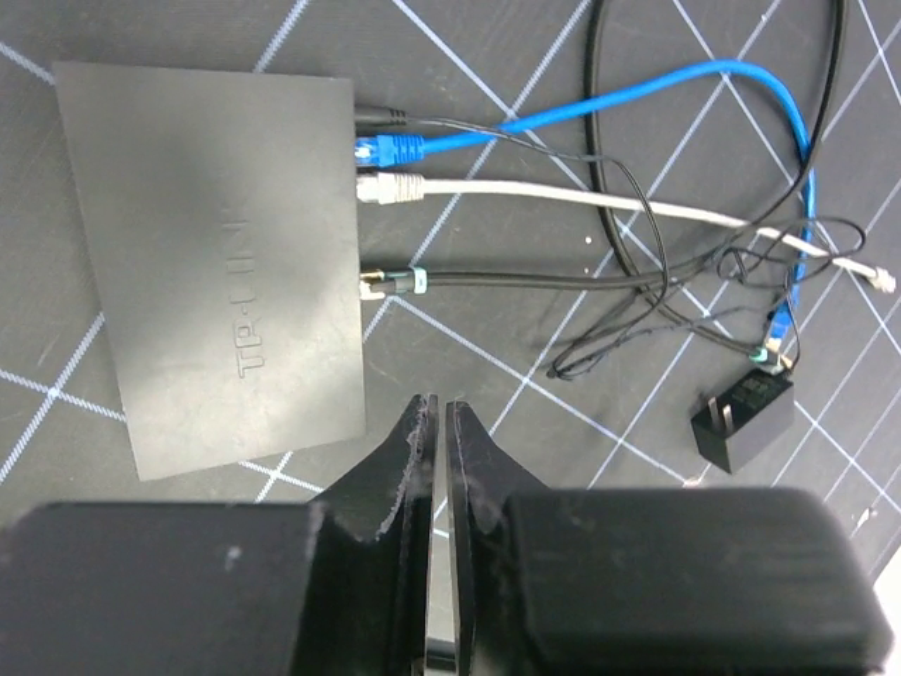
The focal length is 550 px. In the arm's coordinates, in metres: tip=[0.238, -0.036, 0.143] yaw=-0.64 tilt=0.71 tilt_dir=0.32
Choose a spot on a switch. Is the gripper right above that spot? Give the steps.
Switch: pixel (213, 254)
Going straight down, the gripper lands at: (332, 313)
Gap right in the picture ≈ -0.045 m
Gap up in the picture ≈ 0.029 m
Picture right, in the arm's axes = (cos(yaw), sin(yaw)) = (cos(-0.64), sin(-0.64)) = (0.802, -0.597)
Picture up, in the arm's axes = (-sin(yaw), cos(yaw)) = (0.597, 0.802)
Move = gap right × picture right + gap up × picture up = -0.045 × (0.802, -0.597) + 0.029 × (0.597, 0.802) = (-0.019, 0.050) m
New position = tip + move = (0.238, -0.036) + (-0.019, 0.050) = (0.219, 0.014) m
Distance to move = √((-0.019)² + 0.050²) = 0.053 m
Lined up (within 0.02 m)? 0.053 ≥ 0.02, so no
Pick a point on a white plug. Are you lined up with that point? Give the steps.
White plug: pixel (392, 190)
Going straight down, the gripper lands at: (332, 313)
Gap right in the picture ≈ 0.031 m
Gap up in the picture ≈ 0.050 m
Picture right, in the arm's axes = (cos(yaw), sin(yaw)) = (cos(-0.64), sin(-0.64)) = (0.802, -0.597)
Picture up, in the arm's axes = (-sin(yaw), cos(yaw)) = (0.597, 0.802)
Move = gap right × picture right + gap up × picture up = 0.031 × (0.802, -0.597) + 0.050 × (0.597, 0.802) = (0.055, 0.022) m
New position = tip + move = (0.238, -0.036) + (0.055, 0.022) = (0.293, -0.014) m
Distance to move = √(0.055² + 0.022²) = 0.059 m
Lined up (within 0.02 m)? 0.059 ≥ 0.02, so no
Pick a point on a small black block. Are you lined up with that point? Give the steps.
Small black block: pixel (739, 424)
Going straight down, the gripper lands at: (332, 313)
Gap right in the picture ≈ 0.292 m
Gap up in the picture ≈ -0.117 m
Picture right, in the arm's axes = (cos(yaw), sin(yaw)) = (cos(-0.64), sin(-0.64)) = (0.802, -0.597)
Picture up, in the arm's axes = (-sin(yaw), cos(yaw)) = (0.597, 0.802)
Move = gap right × picture right + gap up × picture up = 0.292 × (0.802, -0.597) + (-0.117) × (0.597, 0.802) = (0.164, -0.268) m
New position = tip + move = (0.238, -0.036) + (0.164, -0.268) = (0.402, -0.304) m
Distance to move = √(0.164² + (-0.268)²) = 0.314 m
Lined up (within 0.02 m)? 0.314 ≥ 0.02, so no
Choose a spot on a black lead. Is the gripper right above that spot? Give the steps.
Black lead: pixel (387, 282)
Going straight down, the gripper lands at: (332, 313)
Gap right in the picture ≈ 0.026 m
Gap up in the picture ≈ 0.011 m
Picture right, in the arm's axes = (cos(yaw), sin(yaw)) = (cos(-0.64), sin(-0.64)) = (0.802, -0.597)
Picture up, in the arm's axes = (-sin(yaw), cos(yaw)) = (0.597, 0.802)
Move = gap right × picture right + gap up × picture up = 0.026 × (0.802, -0.597) + 0.011 × (0.597, 0.802) = (0.027, -0.007) m
New position = tip + move = (0.238, -0.036) + (0.027, -0.007) = (0.265, -0.043) m
Distance to move = √(0.027² + (-0.007)²) = 0.028 m
Lined up (within 0.02 m)? 0.028 ≥ 0.02, so no
